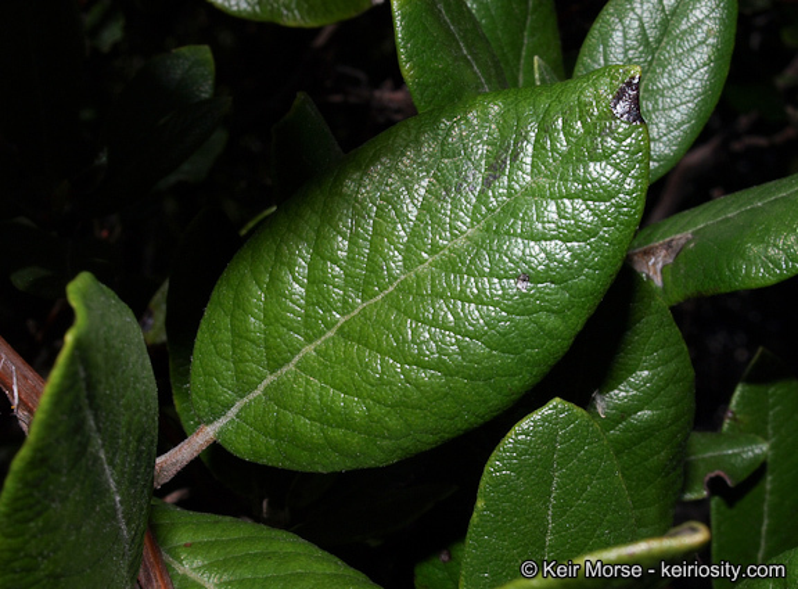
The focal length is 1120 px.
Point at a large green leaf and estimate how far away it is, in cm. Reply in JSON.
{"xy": [424, 279], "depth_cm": 11.8}
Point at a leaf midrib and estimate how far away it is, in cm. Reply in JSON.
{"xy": [358, 311], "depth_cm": 12.0}
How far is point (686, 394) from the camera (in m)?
0.14
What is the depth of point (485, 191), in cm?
11.5
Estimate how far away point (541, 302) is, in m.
0.12
